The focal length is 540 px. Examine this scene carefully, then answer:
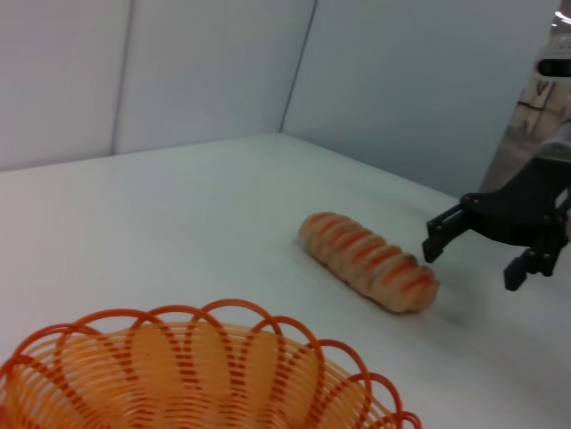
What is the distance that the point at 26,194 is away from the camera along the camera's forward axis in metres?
0.473

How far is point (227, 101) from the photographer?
78.5 cm

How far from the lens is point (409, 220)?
2.234 feet

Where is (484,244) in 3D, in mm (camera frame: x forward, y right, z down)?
(666, 249, 33)

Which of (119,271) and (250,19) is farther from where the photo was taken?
(250,19)

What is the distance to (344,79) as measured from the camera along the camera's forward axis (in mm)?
921

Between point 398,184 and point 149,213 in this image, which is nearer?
point 149,213

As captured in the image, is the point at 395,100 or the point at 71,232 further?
the point at 395,100

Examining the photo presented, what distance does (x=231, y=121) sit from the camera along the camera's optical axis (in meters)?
0.816

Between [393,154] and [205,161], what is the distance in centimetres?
36.6

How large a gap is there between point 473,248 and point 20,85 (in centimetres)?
51.1

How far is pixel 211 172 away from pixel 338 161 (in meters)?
0.281

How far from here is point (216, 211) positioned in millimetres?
547

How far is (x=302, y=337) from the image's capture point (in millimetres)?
373

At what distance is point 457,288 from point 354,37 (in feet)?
1.724

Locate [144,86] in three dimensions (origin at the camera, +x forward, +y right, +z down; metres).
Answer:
(0.629, -0.155, -0.151)

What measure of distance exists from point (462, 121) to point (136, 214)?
578mm

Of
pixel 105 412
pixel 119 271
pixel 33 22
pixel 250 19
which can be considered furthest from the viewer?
pixel 250 19

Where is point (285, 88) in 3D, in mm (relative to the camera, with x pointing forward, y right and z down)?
(922, 9, -217)

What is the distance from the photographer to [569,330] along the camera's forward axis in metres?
0.503

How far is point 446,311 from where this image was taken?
0.473 m

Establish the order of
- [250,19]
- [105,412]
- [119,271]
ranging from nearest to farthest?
[105,412] < [119,271] < [250,19]

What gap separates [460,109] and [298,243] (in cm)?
46.8
